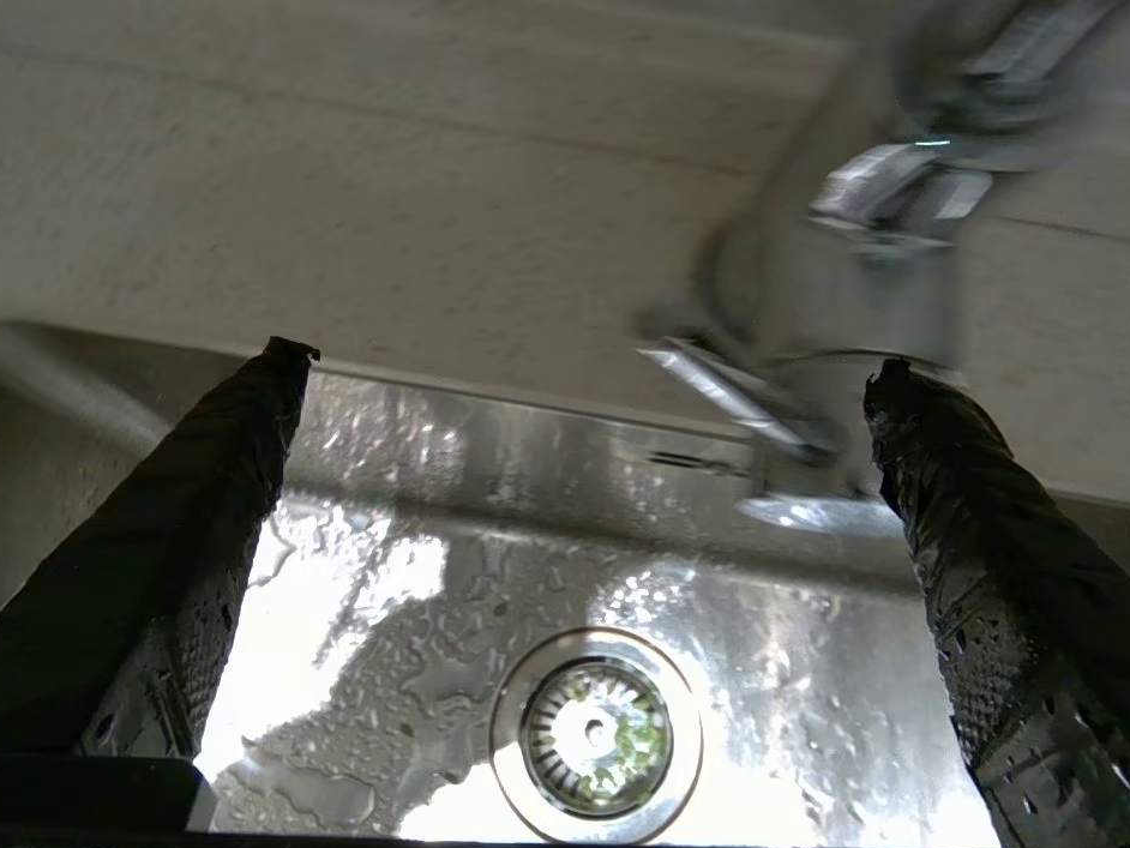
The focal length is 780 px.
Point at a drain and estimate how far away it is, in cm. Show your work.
Location: (594, 727)
Endpoints: (493, 736), (701, 736)
Apparent size = 701 - 493 = 208 px
Real size ≈ 11.2 cm
Distance from the camera = focal length · real size / apparent size = 780 · 11.2 / 208 = 42.0 cm
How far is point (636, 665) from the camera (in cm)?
42.7
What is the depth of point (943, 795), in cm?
42.1
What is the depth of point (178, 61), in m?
0.245
